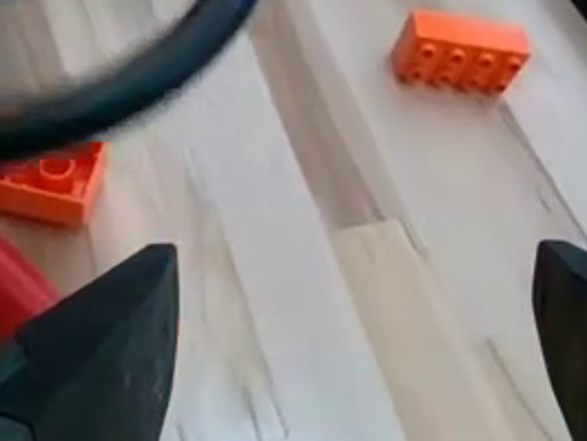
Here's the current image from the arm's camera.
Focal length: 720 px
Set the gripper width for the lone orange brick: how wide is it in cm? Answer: about 4.0 cm
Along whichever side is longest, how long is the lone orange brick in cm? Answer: about 6.8 cm
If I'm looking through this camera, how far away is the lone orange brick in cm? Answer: about 37.3 cm
